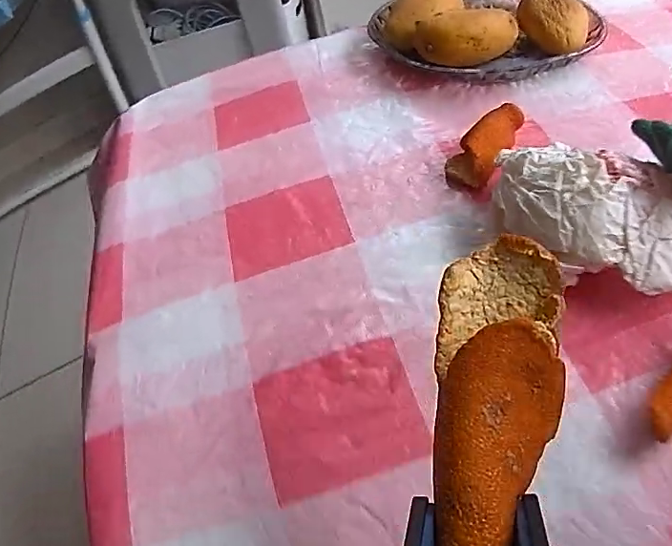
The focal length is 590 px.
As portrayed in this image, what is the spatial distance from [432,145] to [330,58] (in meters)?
0.129

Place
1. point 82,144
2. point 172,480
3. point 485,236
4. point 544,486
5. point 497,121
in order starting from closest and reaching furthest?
point 544,486 < point 172,480 < point 485,236 < point 497,121 < point 82,144

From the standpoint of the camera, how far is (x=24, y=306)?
99.2 centimetres

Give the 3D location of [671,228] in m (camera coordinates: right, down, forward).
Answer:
(0.126, -0.021, 0.198)

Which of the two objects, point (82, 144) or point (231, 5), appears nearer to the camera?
point (231, 5)

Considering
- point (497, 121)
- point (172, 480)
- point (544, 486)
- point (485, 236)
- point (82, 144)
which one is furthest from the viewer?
point (82, 144)

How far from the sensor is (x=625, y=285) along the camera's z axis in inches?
8.18

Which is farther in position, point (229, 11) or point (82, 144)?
point (82, 144)

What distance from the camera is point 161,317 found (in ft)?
0.824

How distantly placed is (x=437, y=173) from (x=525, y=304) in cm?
15.3

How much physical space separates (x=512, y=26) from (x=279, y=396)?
25.7cm

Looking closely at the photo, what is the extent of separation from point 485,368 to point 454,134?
0.200 metres

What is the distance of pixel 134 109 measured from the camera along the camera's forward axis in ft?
1.272

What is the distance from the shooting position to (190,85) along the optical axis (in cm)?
39.9

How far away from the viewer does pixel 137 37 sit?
105.4cm

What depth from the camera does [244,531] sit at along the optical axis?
0.579ft

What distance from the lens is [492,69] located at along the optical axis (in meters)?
0.321

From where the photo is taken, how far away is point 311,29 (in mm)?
1185

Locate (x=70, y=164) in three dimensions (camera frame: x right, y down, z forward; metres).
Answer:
(-0.622, -0.264, 1.254)

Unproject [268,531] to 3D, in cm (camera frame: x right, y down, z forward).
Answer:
(-2.4, 8.1, 17.5)

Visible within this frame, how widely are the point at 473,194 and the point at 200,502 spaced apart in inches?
6.84

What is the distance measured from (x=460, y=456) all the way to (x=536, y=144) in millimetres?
211

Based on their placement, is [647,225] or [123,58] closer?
[647,225]
